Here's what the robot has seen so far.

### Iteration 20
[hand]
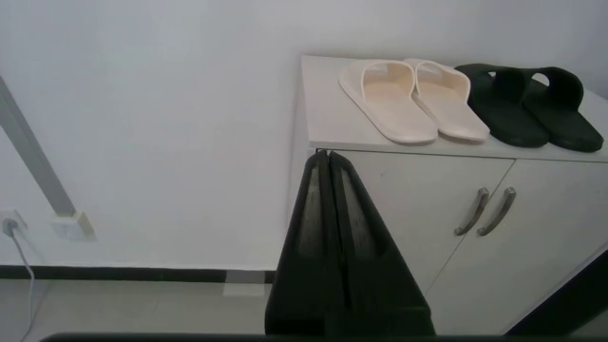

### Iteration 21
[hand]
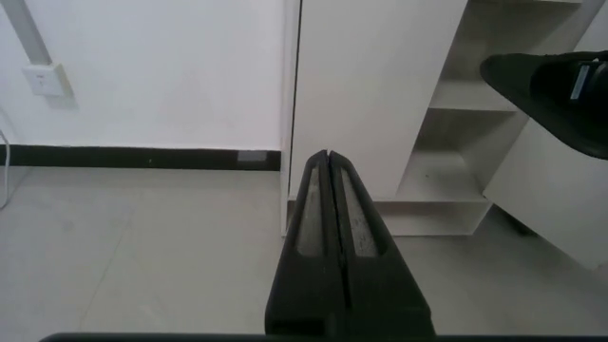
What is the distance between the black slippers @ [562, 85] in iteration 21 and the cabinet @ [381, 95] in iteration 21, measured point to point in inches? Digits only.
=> 8.2
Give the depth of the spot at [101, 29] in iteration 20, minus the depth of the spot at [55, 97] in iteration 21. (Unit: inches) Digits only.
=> -7.3
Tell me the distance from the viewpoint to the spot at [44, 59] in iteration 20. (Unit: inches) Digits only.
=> 18.0
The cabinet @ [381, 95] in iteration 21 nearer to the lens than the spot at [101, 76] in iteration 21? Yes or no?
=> yes
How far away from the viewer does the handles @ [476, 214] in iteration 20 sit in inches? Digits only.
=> 14.0
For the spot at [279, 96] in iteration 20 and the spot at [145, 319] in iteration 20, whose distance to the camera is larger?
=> spot at [145, 319] in iteration 20
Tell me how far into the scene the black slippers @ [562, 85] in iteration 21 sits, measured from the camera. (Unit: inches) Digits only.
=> 11.3
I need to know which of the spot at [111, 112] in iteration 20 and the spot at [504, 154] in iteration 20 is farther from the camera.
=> spot at [111, 112] in iteration 20
